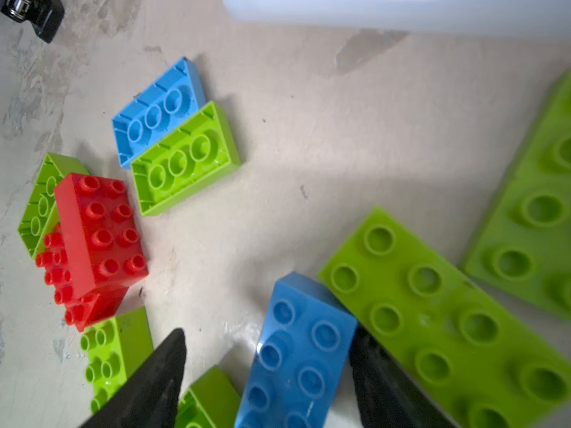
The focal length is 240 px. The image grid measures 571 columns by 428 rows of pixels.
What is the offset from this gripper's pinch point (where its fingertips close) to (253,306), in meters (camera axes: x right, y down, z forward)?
(-0.008, -0.007, 0.023)

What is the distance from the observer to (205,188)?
13.1 centimetres

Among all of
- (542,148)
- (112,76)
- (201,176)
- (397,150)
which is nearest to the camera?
(542,148)

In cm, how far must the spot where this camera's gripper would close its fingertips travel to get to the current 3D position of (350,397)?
4.0

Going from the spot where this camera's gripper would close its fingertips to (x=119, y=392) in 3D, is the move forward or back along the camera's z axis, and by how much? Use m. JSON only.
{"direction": "back", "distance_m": 0.032}

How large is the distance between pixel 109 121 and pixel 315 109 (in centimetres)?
15.1

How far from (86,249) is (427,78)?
17.2 centimetres

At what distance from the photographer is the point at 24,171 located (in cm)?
20.7

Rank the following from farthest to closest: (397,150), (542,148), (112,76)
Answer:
(112,76) → (397,150) → (542,148)

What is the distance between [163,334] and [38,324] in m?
0.149

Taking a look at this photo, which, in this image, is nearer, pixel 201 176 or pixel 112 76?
pixel 201 176

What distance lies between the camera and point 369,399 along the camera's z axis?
0.270 feet

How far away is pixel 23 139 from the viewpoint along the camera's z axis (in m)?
0.211

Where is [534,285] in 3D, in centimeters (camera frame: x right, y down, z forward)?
(7.1, 1.9, 7.5)

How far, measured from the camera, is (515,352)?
0.224 feet

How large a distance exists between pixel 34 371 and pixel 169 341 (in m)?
0.220

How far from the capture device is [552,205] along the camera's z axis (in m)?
0.073

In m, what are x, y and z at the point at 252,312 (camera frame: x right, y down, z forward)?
(-0.017, 0.045, 0.118)

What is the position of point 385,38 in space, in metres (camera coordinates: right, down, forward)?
(0.040, -0.067, 0.100)

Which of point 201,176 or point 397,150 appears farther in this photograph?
point 201,176

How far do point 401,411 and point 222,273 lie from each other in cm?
8.9

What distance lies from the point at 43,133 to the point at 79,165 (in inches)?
3.22

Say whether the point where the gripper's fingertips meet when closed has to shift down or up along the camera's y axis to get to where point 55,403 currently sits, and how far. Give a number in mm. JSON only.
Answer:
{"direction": "down", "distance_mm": 90}

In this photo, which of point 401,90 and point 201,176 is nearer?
point 401,90

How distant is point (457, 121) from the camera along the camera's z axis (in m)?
0.091

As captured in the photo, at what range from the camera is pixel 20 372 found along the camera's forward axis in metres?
0.199

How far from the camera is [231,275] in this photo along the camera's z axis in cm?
12.3
